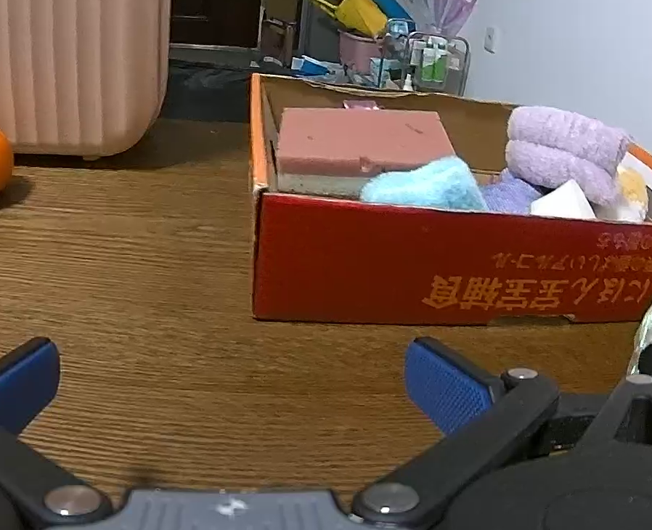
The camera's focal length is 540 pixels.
(1) Is distance camera to the box located at (382, 262) smaller than 0.5 m?
Solution: Yes
(2) Estimate the distance from the camera to the surface at (388, 11).
Solution: 2.310 m
(3) I'd like the distance from the camera to the surface at (213, 393).
Solution: 0.228 m
(4) Which one is closer to the lens, the surface at (201, 270) or the surface at (536, 52), in this image?
Solution: The surface at (201, 270)
(5) How far is the surface at (91, 133) from me, looking through this camera?
Solution: 0.375 m
